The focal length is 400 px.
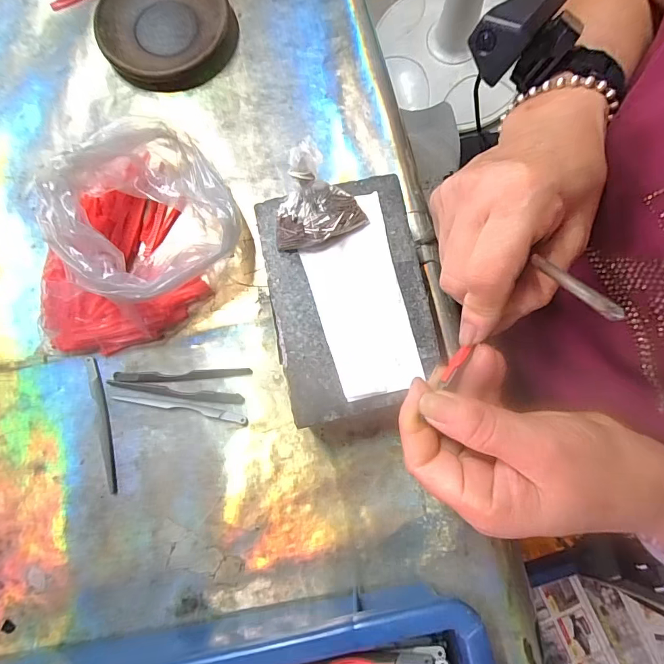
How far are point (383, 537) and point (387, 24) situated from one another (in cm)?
107.4

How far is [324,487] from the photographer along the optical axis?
294 millimetres

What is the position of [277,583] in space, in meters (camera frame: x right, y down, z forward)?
(-0.038, 0.177, 0.283)

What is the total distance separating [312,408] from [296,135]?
237mm

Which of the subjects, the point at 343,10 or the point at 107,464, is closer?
the point at 107,464

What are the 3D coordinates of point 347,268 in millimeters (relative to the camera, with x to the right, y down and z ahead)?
(10, -41, 257)

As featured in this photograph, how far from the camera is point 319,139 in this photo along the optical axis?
343 millimetres

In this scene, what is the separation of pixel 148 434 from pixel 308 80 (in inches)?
12.77

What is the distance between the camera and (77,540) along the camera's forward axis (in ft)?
0.95

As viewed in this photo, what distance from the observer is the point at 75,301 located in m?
0.29

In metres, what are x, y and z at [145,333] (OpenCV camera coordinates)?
(-0.142, 0.001, 0.305)

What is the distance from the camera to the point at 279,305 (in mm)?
256

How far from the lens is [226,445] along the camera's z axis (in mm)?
299

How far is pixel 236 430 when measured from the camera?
30.1cm

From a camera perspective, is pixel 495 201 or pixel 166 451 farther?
pixel 166 451

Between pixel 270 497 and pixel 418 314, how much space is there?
0.557 feet

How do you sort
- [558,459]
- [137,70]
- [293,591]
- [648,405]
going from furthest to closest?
[137,70], [293,591], [648,405], [558,459]

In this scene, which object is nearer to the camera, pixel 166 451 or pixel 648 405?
pixel 648 405

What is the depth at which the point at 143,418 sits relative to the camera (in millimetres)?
305

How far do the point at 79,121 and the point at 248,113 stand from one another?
0.485 ft

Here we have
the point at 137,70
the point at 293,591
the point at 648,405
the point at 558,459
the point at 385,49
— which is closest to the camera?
the point at 558,459

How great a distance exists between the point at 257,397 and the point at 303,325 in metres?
0.09

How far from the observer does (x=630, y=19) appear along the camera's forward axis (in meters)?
0.24
